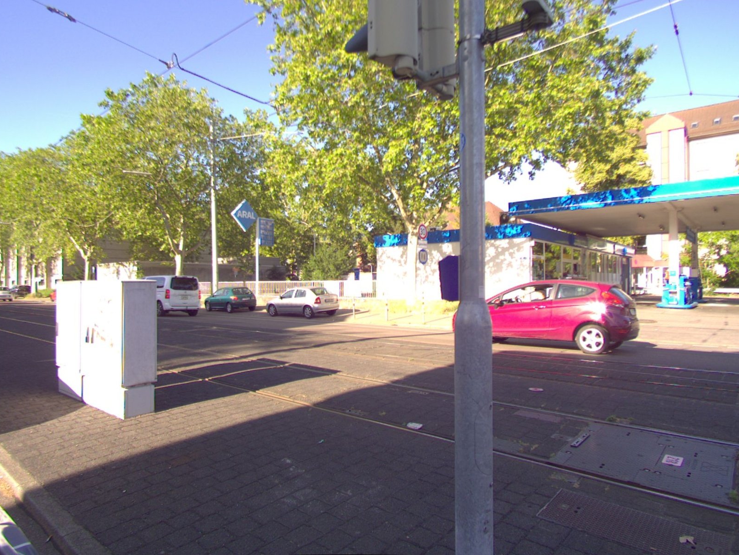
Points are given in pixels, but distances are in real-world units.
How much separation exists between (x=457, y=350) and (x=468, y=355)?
379 mm

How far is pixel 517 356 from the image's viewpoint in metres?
8.56

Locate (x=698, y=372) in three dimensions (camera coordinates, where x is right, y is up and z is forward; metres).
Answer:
(4.80, -1.35, 6.96)

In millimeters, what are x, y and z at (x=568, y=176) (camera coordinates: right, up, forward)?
(26115, 12922, 61932)

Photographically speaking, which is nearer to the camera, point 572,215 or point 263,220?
point 572,215

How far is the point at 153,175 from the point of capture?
98.1ft

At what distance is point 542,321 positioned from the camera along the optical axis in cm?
971

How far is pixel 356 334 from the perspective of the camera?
1286 centimetres

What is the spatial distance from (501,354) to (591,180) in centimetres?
4931

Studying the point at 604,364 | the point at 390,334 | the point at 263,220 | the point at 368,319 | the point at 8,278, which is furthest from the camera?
the point at 8,278

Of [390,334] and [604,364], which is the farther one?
[390,334]

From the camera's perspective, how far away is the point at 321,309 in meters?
21.0

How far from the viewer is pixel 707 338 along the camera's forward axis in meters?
12.4

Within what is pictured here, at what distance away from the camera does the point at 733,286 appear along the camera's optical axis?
1747 inches

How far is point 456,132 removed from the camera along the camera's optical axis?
1877 millimetres

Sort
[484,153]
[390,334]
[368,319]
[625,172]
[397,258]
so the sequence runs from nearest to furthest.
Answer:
1. [484,153]
2. [390,334]
3. [368,319]
4. [397,258]
5. [625,172]

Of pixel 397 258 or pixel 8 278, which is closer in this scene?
pixel 397 258

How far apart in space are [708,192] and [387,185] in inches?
532

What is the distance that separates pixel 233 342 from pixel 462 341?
5.52 m

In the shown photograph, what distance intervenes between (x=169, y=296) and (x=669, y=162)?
173ft

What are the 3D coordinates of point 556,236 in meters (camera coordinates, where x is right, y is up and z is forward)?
(10.29, 2.22, 25.94)

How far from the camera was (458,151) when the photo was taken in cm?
186

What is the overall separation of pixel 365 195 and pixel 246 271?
3109 cm
